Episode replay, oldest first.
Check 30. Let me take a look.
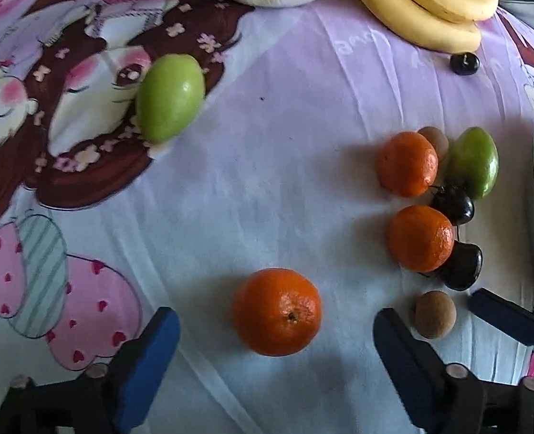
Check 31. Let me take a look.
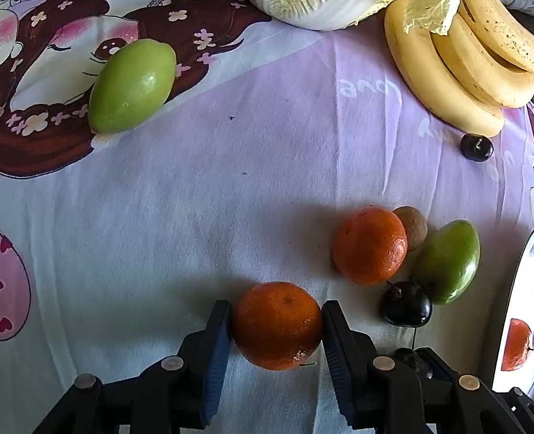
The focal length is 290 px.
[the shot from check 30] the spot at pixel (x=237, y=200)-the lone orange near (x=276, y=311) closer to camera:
lone orange near (x=276, y=311)
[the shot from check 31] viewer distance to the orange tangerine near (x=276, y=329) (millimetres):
100
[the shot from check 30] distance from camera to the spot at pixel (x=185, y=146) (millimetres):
155
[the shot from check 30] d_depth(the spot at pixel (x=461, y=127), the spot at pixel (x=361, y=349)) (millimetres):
41
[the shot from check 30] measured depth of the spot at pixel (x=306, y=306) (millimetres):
117
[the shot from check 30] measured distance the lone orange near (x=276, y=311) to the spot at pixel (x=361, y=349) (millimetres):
60
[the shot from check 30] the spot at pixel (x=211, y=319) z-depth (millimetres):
133
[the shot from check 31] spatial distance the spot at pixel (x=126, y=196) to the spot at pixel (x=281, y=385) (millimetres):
111
